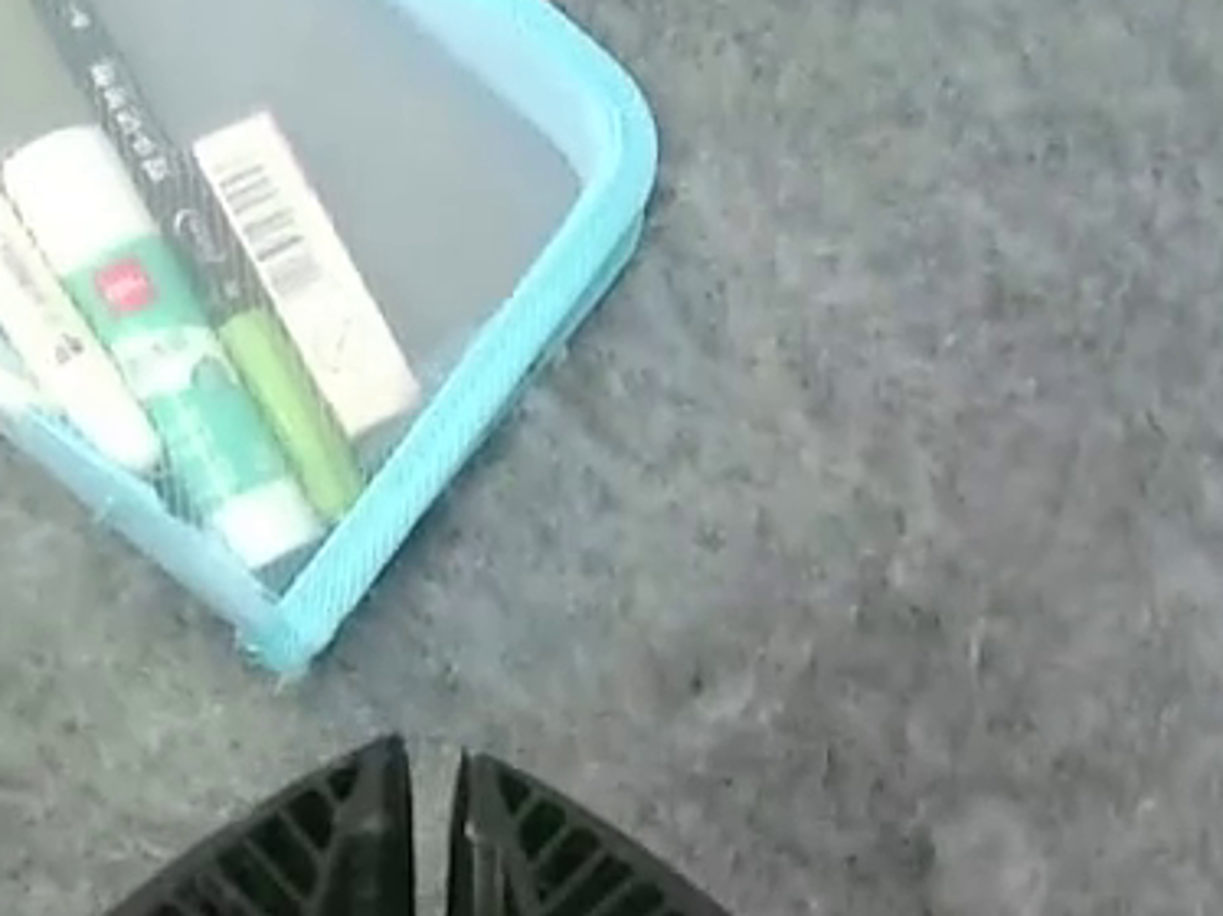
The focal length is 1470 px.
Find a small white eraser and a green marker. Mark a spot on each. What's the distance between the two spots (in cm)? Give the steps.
Small white eraser: pixel (302, 266), depth ≈ 27.6 cm
Green marker: pixel (86, 53), depth ≈ 27.3 cm
Gap in the image plane ≈ 5.5 cm
Depth gap = 27.6 - 27.3 = 0.3 cm
Straight-line distance = √(gap in the image plane² + depth gap²) = √(5.5² + 0.3²) = 5.5 cm
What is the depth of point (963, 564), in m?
0.298
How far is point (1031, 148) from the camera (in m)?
0.316
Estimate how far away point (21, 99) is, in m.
0.269
